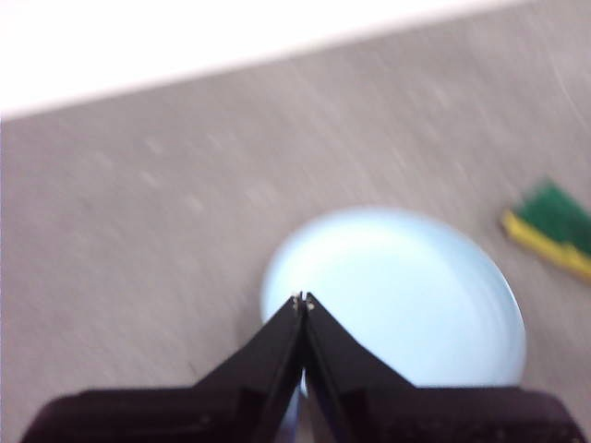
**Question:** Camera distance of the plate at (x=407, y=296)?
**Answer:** Around 360 millimeters

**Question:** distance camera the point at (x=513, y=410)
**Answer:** Around 53 millimeters

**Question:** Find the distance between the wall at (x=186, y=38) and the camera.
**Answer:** Around 665 millimeters

